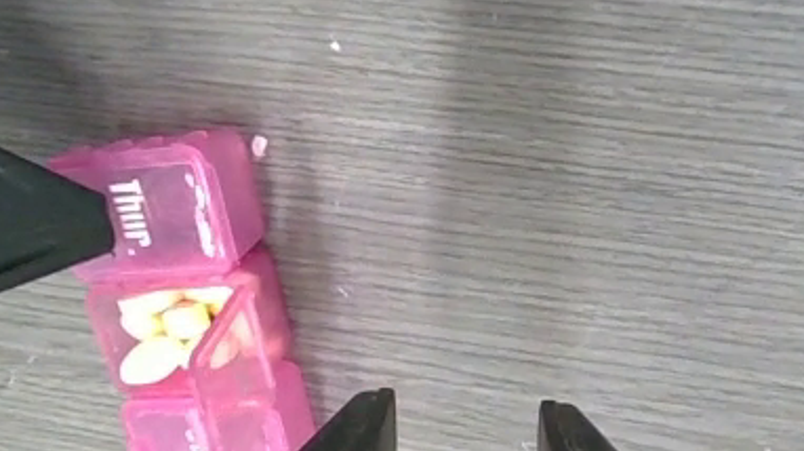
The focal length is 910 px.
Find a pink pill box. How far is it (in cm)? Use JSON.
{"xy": [190, 317], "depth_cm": 19.9}
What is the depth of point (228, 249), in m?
0.19
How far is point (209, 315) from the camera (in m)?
0.20
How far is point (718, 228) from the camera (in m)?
0.19
